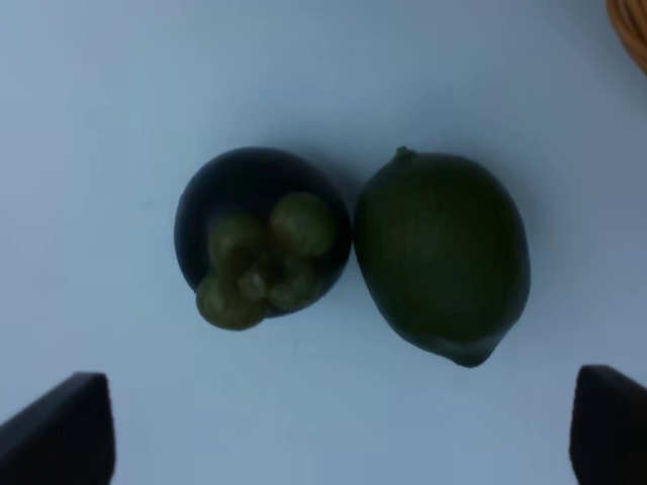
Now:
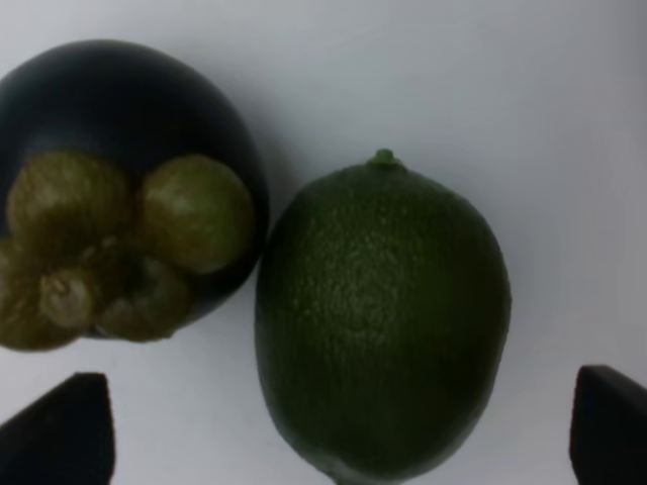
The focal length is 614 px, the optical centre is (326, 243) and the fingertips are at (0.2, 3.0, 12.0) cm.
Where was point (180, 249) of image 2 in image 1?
[299, 245]
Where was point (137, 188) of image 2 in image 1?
[267, 222]
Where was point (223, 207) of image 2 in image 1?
[313, 215]
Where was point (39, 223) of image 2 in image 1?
[227, 256]
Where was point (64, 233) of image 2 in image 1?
[241, 259]
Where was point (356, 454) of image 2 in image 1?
[451, 330]
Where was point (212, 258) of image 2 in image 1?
[318, 245]
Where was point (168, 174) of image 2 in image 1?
[279, 208]
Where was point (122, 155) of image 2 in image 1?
[254, 208]
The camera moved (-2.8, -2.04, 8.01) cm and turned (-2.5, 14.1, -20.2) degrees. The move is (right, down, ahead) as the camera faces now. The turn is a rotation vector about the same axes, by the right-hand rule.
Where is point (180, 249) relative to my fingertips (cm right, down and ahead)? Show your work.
Match in image 1: (299, 245)
Lens distortion: small
With the camera's turn undone = (299, 245) rotated by (2.5, -14.1, 20.2) degrees = (152, 181)
Shift in y = 181 − 249 = -68 px
Pixels from centre = 181 − 243 = -62 px
Depth = (focal length × move down − pixels from centre × move ahead) ÷ shift = (614 × (-2.04) − (-62) × 8.01) ÷ (-68) = (-1252.56 − (-496.62)) ÷ (-68) = -755.94 ÷ (-68) = 11.1 cm
Right of the camera = (x − centre x) × depth ÷ focal length = (180 − 326) × 11.1 ÷ 614 = -2.6 cm
Down from the camera = (y − centre y) × depth ÷ focal length = (249 − 243) × 11.1 ÷ 614 = 0.1 cm
From the fingertips = (right, down, depth) − fingertips = (-2.6, 0.1, 11.1) − (0.2, 3.0, 12.0) = (-2.8, -2.9, -0.9) cm
Would the fingertips close on that exact spot? no
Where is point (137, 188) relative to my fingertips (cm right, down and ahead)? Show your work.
Match in image 1: (267, 222)
Lens distortion: small
With the camera's turn undone = (267, 222) rotated by (2.5, -14.1, 20.2) degrees = (127, 146)
Shift in y = 146 − 188 = -42 px
Pixels from centre = 146 − 243 = -97 px
Depth = (focal length × move down − pixels from centre × move ahead) ÷ shift = (614 × (-2.04) − (-97) × 8.01) ÷ (-42) = (-1252.56 − (-776.97)) ÷ (-42) = -475.59 ÷ (-42) = 11.3 cm
Right of the camera = (x − centre x) × depth ÷ focal length = (137 − 326) × 11.3 ÷ 614 = -3.5 cm
Down from the camera = (y − centre y) × depth ÷ focal length = (188 − 243) × 11.3 ÷ 614 = -1.0 cm
From the fingertips = (right, down, depth) − fingertips = (-3.5, -1.0, 11.3) − (0.2, 3.0, 12.0) = (-3.7, -4.0, -0.7) cm
Would the fingertips close on that exact spot? no
